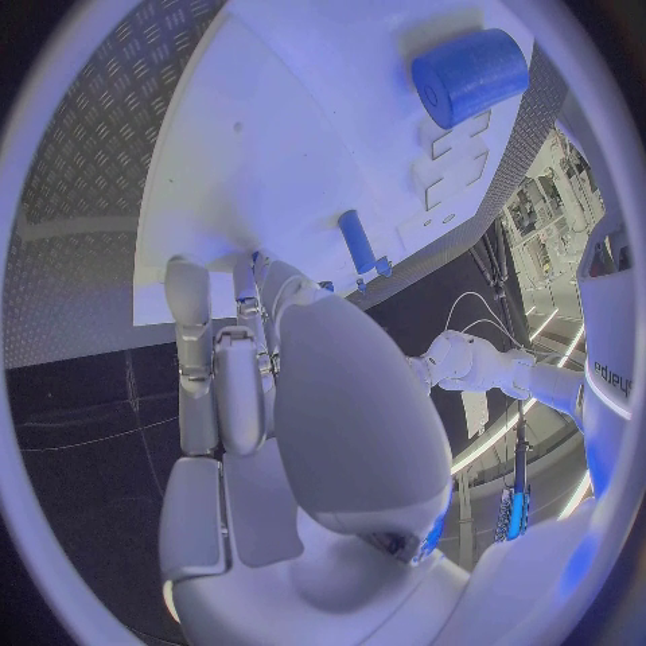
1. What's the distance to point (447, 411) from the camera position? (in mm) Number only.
912
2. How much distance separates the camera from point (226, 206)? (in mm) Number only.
87
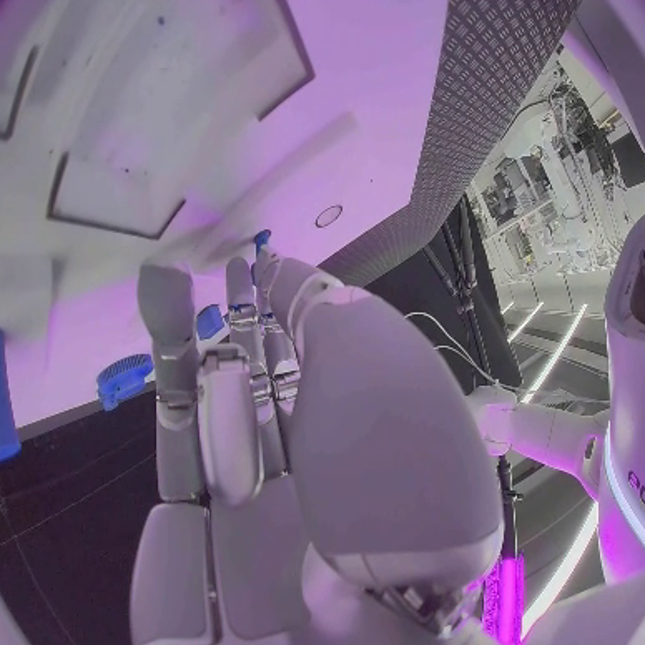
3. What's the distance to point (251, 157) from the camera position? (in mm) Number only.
77
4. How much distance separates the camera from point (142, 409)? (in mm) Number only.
610
